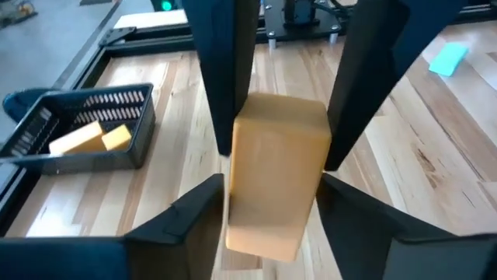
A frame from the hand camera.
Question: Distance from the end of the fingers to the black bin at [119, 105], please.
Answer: about 30.3 centimetres

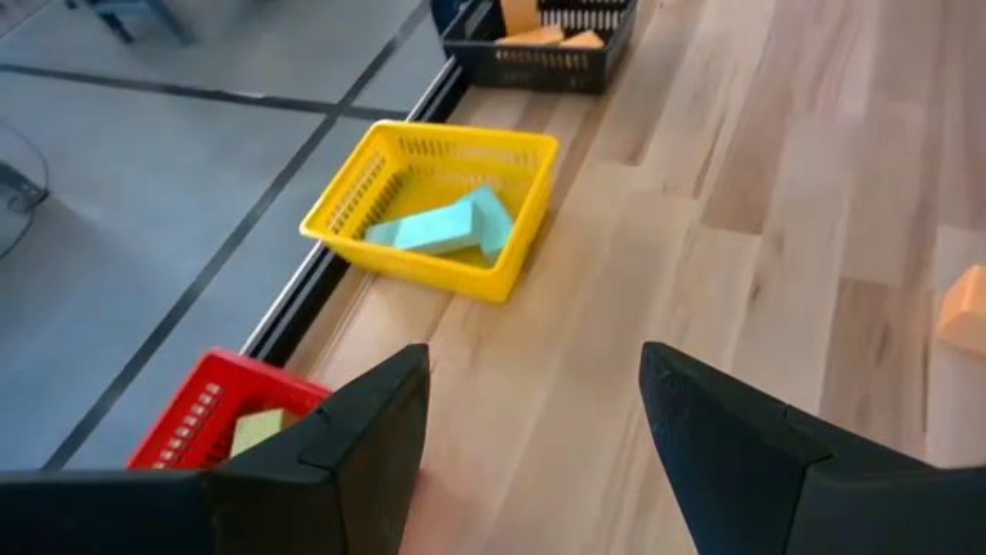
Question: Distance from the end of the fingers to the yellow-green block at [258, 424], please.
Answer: about 24.5 centimetres

